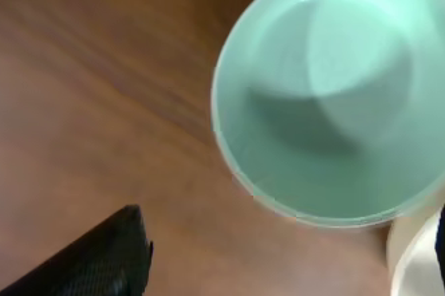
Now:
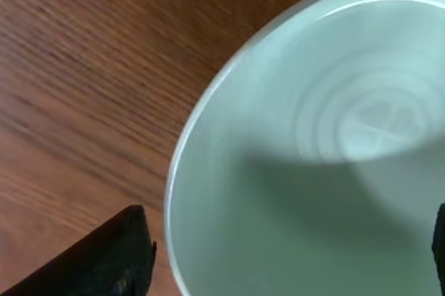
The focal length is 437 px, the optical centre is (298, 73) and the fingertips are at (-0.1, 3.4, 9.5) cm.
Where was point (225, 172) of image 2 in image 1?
[241, 105]
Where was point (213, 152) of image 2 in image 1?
[233, 91]
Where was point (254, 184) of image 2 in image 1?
[258, 113]
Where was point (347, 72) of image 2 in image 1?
[310, 39]
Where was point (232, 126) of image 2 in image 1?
[242, 74]
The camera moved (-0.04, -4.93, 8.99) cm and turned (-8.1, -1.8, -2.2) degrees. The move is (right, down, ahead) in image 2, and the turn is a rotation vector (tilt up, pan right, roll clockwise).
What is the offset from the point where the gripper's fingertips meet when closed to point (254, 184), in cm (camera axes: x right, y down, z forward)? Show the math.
Same point in image 1: (258, 113)
Lens distortion: small
With the camera's turn undone = (258, 113) rotated by (8.1, 1.8, 2.2) degrees = (272, 50)
Shift in y = 50 - 184 = -134 px
Pixels from centre = 50 - 73 = -23 px
Depth = (focal length * move down - pixels from centre * move ahead) / shift = (437 * (-4.93) - (-23) * 8.99) / (-134) = (-2154.41 - (-206.77)) / (-134) = -1947.64 / (-134) = 14.5 cm
Right of the camera = (x - centre x) * depth / focal length = (254 - 298) * 14.5 / 437 = -1.5 cm
Down from the camera = (y - centre y) * depth / focal length = (184 - 73) * 14.5 / 437 = 3.7 cm
Offset = (right, down, depth) - fingertips = (-1.5, 3.7, 14.5) - (-0.1, 3.4, 9.5) = (-1.4, 0.3, 5.0) cm
Between the fingers? no
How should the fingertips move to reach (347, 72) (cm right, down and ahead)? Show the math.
Same point in image 1: (310, 39)
Lens distortion: small
With the camera's turn undone = (310, 39) rotated by (8.1, 1.8, 2.2) degrees = (327, -24)
Shift in y = -24 - 72 = -96 px
Pixels from centre = -24 - 73 = -97 px
Depth = (focal length * move down - pixels from centre * move ahead) / shift = (437 * (-4.93) - (-97) * 8.99) / (-96) = (-2154.41 - (-872.03)) / (-96) = -1282.38 / (-96) = 13.4 cm
Right of the camera = (x - centre x) * depth / focal length = (347 - 298) * 13.4 / 437 = 1.5 cm
Down from the camera = (y - centre y) * depth / focal length = (72 - 73) * 13.4 / 437 = 0.0 cm
Offset = (right, down, depth) - fingertips = (1.5, 0.0, 13.4) - (-0.1, 3.4, 9.5) = (1.6, -3.4, 3.9) cm
Between the fingers? no
